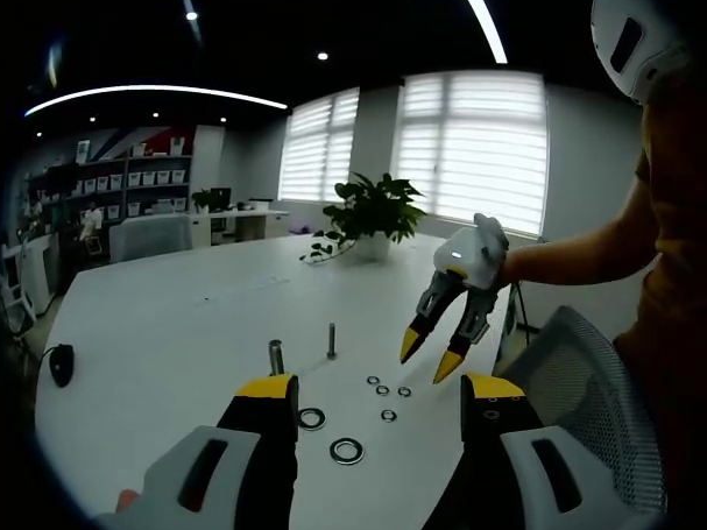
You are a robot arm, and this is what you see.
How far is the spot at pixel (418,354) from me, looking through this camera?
0.41 m
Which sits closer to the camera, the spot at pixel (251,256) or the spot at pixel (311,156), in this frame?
The spot at pixel (251,256)
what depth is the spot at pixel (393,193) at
0.99 m
